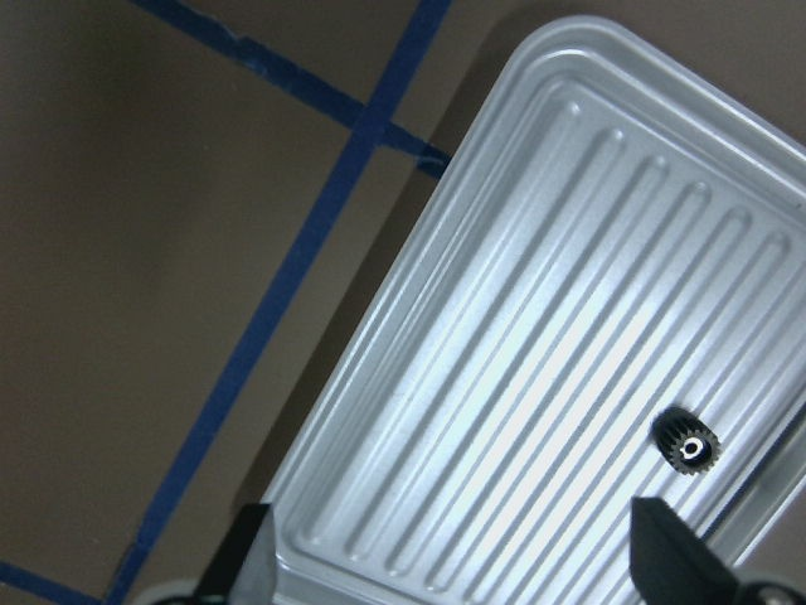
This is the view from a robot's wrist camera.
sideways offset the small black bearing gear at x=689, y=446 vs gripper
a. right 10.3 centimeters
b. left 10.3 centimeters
a

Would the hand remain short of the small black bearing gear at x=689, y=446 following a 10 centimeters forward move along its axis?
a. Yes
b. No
b

